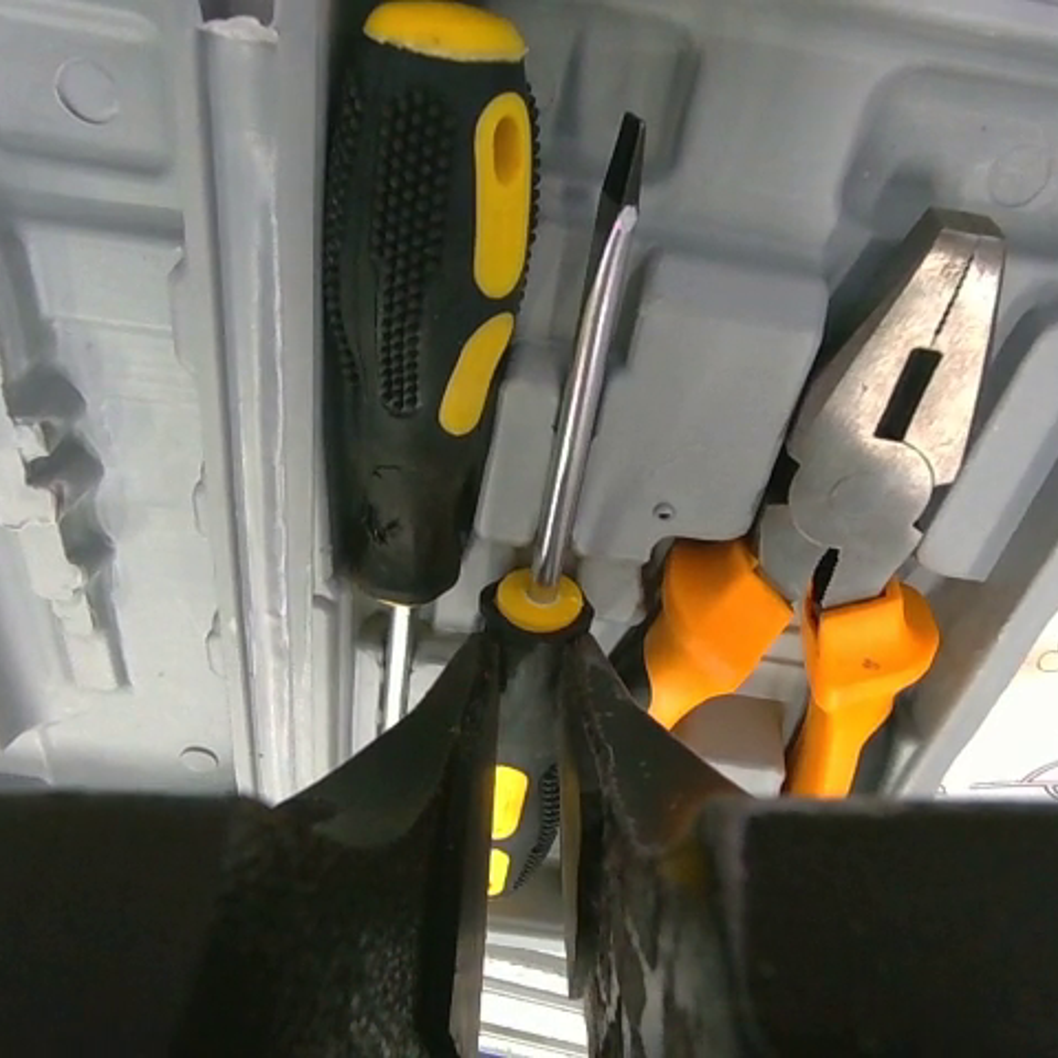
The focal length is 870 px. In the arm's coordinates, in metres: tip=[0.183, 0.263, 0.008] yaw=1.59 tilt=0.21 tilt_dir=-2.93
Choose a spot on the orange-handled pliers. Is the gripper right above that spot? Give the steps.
Orange-handled pliers: pixel (880, 430)
Spot straight below the gripper: (528, 646)
Gap right in the picture ≈ 0.048 m
Gap up in the picture ≈ 0.047 m
Picture right, in the arm's axes = (cos(yaw), sin(yaw)) = (cos(1.59), sin(1.59)) = (-0.019, 1.000)
Picture up, in the arm's axes = (-sin(yaw), cos(yaw)) = (-1.000, -0.019)
Move = gap right * picture right + gap up * picture up = 0.048 * (-0.019, 1.000) + 0.047 * (-1.000, -0.019) = (-0.048, 0.047) m
Goal = tip + move = (0.183, 0.263) + (-0.048, 0.047) = (0.135, 0.310) m
Length of the move = sqrt((-0.048)^2 + 0.047^2) = 0.067 m
Lined up (within 0.02 m)? 0.067 >= 0.02, so no
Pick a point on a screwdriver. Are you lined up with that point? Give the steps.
Screwdriver: pixel (433, 137)
Spot straight below the gripper: (528, 646)
Gap right in the picture ≈ -0.007 m
Gap up in the picture ≈ 0.085 m
Picture right, in the arm's axes = (cos(yaw), sin(yaw)) = (cos(1.59), sin(1.59)) = (-0.019, 1.000)
Picture up, in the arm's axes = (-sin(yaw), cos(yaw)) = (-1.000, -0.019)
Move = gap right * picture right + gap up * picture up = -0.007 * (-0.019, 1.000) + 0.085 * (-1.000, -0.019) = (-0.085, -0.009) m
Goal = tip + move = (0.183, 0.263) + (-0.085, -0.009) = (0.098, 0.254) m
Length of the move = sqrt((-0.085)^2 + (-0.009)^2) = 0.085 m
Lined up (within 0.02 m)? 0.085 >= 0.02, so no
